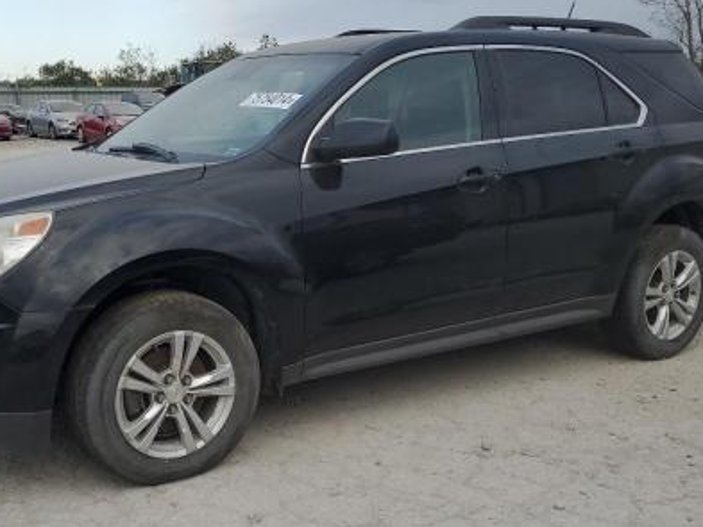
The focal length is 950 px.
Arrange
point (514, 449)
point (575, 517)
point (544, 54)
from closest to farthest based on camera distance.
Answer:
point (575, 517), point (514, 449), point (544, 54)

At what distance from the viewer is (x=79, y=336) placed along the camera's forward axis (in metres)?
3.54

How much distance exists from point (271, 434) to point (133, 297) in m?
1.03

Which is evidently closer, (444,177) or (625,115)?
(444,177)

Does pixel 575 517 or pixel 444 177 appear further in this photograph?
pixel 444 177

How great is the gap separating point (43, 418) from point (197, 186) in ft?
3.59

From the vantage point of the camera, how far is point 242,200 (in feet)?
12.6

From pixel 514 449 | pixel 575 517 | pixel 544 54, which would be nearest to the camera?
pixel 575 517

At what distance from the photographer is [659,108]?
210 inches

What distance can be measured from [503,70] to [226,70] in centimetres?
144

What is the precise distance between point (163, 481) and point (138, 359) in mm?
513

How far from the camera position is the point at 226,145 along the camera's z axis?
165 inches

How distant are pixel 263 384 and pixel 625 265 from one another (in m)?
2.18

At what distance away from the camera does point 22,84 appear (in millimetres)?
55350

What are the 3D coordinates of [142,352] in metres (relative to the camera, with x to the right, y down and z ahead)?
(-0.80, 0.34, 3.57)

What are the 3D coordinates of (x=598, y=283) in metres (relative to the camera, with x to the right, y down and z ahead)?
(1.28, 0.11, 5.08)

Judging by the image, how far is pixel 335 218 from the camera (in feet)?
13.2

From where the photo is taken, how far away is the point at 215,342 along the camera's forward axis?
3.73 m

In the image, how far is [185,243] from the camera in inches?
142

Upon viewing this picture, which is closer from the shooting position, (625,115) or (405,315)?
(405,315)

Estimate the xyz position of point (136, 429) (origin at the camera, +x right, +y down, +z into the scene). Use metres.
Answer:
(-0.83, 0.64, 3.58)

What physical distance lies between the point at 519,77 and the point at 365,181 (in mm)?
1181

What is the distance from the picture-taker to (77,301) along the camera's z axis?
340cm
